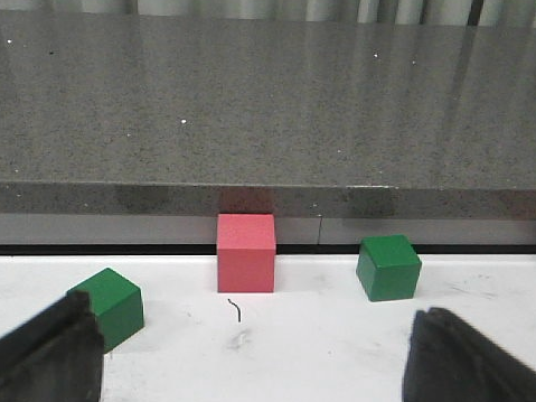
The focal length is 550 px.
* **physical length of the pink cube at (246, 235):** 8.2 centimeters
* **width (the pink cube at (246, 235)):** 5.7 centimeters
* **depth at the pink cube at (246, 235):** 56.1 centimeters
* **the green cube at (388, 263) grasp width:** 7.1 centimeters
